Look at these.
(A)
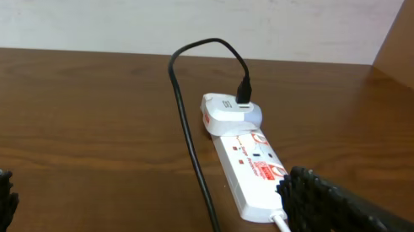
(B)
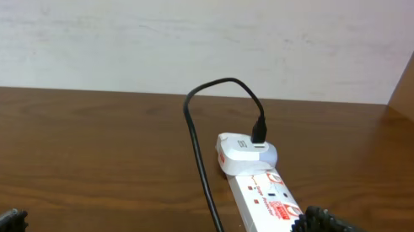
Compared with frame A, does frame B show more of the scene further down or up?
Up
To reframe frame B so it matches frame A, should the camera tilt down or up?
Down
